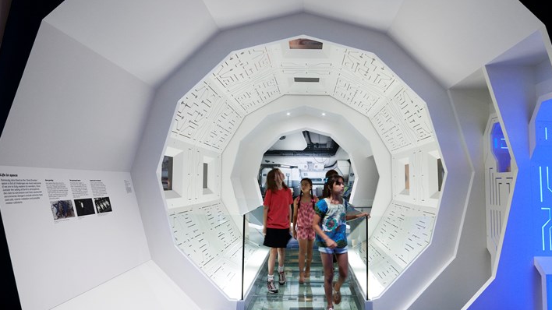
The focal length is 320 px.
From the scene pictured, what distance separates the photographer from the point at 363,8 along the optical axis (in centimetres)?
345

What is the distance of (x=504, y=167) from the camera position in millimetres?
3292

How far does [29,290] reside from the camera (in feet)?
7.07

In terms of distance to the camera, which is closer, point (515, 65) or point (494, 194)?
point (515, 65)

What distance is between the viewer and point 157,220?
12.8ft

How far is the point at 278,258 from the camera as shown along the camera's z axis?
4.70 meters

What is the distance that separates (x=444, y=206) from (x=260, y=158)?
18.3ft

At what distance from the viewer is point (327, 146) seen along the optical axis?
15242mm

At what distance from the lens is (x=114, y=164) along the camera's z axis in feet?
12.0

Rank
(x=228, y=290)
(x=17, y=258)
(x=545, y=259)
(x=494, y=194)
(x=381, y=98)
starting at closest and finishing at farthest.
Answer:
(x=17, y=258)
(x=545, y=259)
(x=494, y=194)
(x=228, y=290)
(x=381, y=98)

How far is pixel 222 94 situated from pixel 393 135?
10.7ft

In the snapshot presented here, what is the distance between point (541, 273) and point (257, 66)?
460cm

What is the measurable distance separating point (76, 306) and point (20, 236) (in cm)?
65

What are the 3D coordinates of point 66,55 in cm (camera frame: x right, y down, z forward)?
(-141, -67, 255)

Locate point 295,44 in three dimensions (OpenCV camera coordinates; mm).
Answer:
(322, -1558, 4742)

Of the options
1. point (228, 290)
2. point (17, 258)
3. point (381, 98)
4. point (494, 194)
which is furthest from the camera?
point (381, 98)

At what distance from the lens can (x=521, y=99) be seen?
2788mm

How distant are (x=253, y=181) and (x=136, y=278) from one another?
220 inches

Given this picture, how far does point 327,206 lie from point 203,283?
1.75m

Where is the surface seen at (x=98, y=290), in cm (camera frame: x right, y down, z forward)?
(-143, 114, 283)

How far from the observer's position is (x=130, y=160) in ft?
13.0

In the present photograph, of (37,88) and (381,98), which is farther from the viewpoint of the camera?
(381,98)

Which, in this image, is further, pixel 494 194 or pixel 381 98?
pixel 381 98
